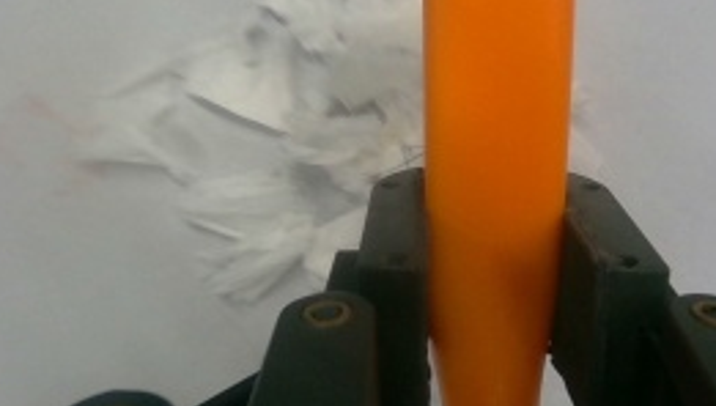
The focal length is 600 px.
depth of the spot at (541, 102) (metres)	0.08
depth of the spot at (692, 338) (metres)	0.06
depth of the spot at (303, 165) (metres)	0.22
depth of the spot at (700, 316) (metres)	0.07
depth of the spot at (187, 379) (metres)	0.22
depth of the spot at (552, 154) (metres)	0.08
